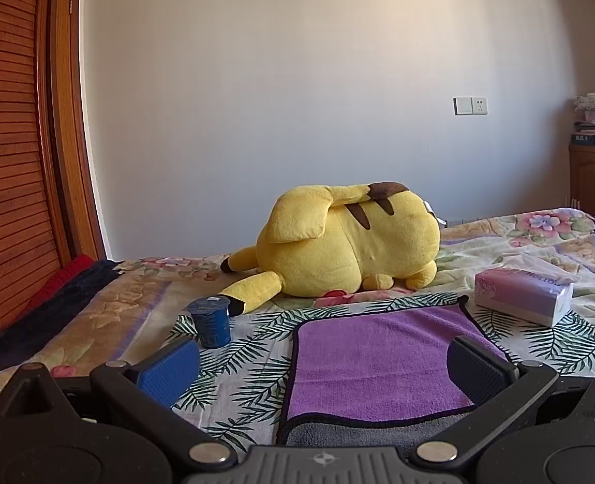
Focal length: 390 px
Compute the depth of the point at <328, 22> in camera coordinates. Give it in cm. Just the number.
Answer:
153.2
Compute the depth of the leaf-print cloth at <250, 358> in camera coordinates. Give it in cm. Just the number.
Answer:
52.1
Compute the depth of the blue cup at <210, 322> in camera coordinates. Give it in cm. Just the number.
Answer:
54.5
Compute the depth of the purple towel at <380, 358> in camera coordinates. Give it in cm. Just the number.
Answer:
47.3
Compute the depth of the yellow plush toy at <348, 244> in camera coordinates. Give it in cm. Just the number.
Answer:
74.3
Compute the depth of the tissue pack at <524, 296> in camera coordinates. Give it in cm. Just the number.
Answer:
49.9
